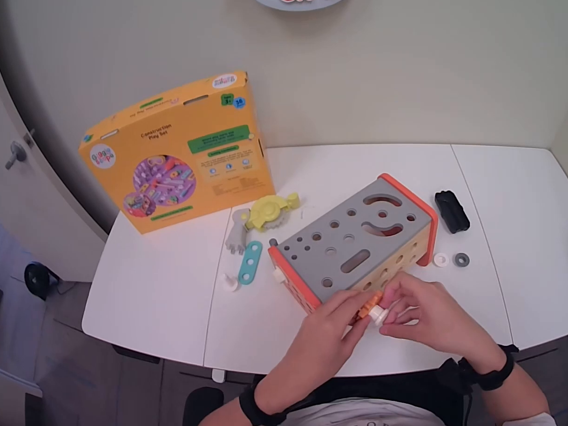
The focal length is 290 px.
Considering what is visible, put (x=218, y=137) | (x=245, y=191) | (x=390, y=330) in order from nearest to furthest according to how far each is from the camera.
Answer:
(x=390, y=330)
(x=218, y=137)
(x=245, y=191)

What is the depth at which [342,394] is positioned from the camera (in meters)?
0.465

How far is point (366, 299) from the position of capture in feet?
1.103

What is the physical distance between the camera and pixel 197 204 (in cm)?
69.6

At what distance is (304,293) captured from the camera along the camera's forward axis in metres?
0.393

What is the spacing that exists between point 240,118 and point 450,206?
495 mm

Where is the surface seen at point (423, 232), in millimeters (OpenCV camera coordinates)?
(224, 32, 425)

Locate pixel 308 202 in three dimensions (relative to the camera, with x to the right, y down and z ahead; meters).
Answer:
(0.061, -0.026, 0.704)

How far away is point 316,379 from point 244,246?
1.251ft

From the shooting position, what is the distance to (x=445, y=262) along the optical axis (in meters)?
0.511

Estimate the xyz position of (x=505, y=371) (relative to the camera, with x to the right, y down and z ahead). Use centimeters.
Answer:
(26.4, 20.7, 23.7)

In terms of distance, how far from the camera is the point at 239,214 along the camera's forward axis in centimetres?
64.8

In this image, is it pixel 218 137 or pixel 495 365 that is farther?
pixel 218 137

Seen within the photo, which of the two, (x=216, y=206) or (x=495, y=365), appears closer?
(x=495, y=365)

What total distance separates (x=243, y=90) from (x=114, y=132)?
0.928 feet

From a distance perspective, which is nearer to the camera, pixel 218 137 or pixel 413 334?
pixel 413 334

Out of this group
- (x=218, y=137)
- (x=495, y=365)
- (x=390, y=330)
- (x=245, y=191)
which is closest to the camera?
(x=495, y=365)

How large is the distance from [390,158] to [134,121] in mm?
608

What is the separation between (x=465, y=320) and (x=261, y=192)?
0.526 m

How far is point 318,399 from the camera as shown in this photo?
472mm

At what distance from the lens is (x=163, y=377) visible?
1162 millimetres

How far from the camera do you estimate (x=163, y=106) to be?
0.497m

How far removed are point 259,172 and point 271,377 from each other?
0.444 metres
